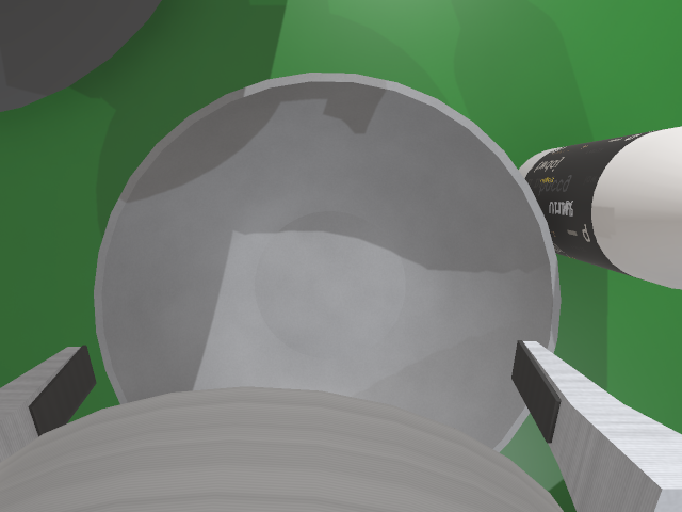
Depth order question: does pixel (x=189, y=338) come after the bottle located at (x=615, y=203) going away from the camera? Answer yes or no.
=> yes
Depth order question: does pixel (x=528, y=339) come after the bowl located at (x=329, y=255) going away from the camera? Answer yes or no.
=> no
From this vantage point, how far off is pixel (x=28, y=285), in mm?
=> 234 millimetres
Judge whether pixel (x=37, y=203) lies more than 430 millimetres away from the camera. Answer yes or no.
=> no
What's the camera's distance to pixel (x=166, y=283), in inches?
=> 8.1 inches
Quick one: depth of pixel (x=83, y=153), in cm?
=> 22.4 centimetres
